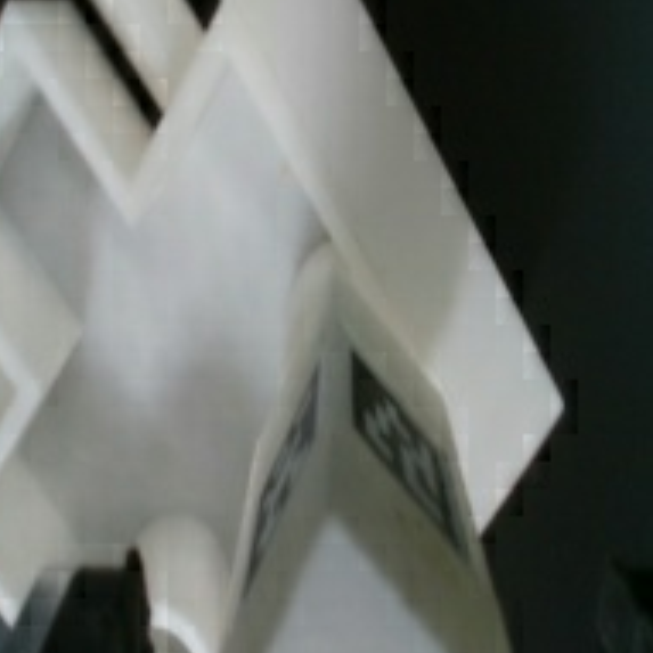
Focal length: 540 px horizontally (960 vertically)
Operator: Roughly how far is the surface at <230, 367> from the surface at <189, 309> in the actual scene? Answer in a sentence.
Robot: In the real scene, the surface at <230, 367> and the surface at <189, 309> are separated by 16 mm, point to point.
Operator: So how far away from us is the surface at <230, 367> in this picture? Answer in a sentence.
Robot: The surface at <230, 367> lies at roughly 174 mm from the camera.
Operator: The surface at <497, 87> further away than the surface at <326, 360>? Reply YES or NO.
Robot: YES.
